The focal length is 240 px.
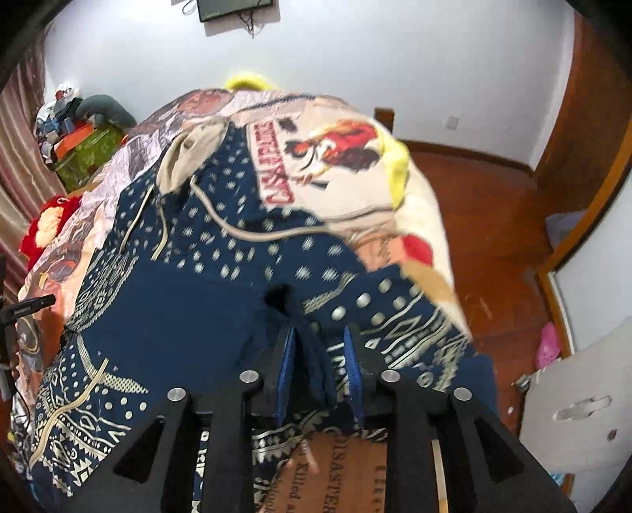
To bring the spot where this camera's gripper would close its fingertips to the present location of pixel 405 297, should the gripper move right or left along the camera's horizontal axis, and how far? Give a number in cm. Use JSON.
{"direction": "right", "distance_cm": 6.2}

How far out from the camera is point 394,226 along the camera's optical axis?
256 mm

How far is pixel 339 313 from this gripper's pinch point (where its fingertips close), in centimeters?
3.7

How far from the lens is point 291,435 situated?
13.0cm

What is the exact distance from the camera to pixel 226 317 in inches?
7.52

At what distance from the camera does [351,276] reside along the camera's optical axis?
0.587 feet

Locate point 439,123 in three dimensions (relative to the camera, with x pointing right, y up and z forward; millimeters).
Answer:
(766, 909, 1211)

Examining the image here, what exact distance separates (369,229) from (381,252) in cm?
3.8

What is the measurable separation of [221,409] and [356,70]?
146.6cm

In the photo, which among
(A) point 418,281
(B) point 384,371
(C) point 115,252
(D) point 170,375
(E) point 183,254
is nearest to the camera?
(B) point 384,371

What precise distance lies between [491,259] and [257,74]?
4.966ft

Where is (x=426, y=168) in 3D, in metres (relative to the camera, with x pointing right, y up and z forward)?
(0.640, 0.583, 1.264)

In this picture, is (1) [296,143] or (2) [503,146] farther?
(2) [503,146]

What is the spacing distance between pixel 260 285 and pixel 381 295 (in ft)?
0.33

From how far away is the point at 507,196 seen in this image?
1124mm

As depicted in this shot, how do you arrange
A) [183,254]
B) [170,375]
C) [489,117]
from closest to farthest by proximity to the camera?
[170,375]
[183,254]
[489,117]

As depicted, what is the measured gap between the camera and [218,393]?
6.6 cm

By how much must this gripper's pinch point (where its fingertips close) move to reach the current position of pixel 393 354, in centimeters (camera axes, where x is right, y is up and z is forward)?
(5.4, -2.8, 3.5)

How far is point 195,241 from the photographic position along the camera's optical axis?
0.25 metres

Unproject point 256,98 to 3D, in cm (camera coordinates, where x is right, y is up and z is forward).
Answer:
(-16.6, 45.2, 52.3)

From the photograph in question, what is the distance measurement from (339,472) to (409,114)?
1607 millimetres

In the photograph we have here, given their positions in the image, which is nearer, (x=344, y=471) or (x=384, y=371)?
(x=384, y=371)

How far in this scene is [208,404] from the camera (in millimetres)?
62

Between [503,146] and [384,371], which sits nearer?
[384,371]

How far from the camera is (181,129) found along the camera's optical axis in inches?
18.93

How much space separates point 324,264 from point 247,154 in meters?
0.23

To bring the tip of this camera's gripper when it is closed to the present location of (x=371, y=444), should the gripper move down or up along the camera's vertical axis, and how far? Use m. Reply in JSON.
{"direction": "down", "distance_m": 0.083}
